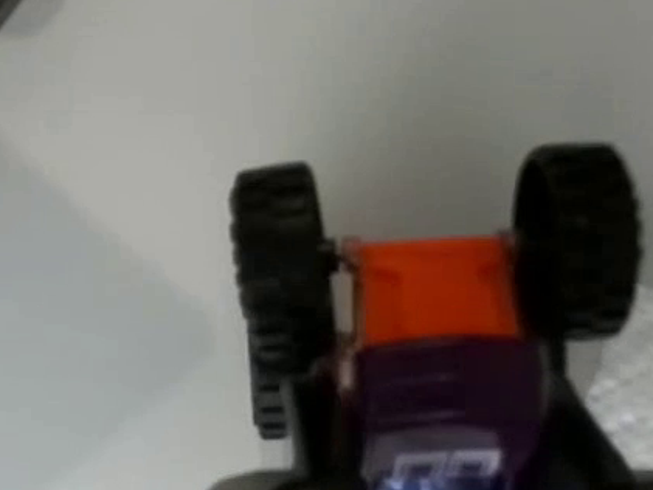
Q: Which is nearer to the camera, would you say: the point at (137, 2) or the point at (520, 414)?
A: The point at (520, 414).
Q: So how far away from us is the point at (207, 323) in this picture? Measure in centimetres.
A: Around 20.9 centimeters.
Q: What depth would a depth sensor at the camera report for the point at (65, 6)? Measure in centimetres.
A: Around 22.1 centimeters.
Q: So how far away from us is the point at (490, 78) in this picture? Measure in centimetres.
A: Around 22.3 centimeters.
Q: Tell me the distance between the camera and the point at (69, 464). Measure in centimetres.
A: Around 20.2 centimeters.
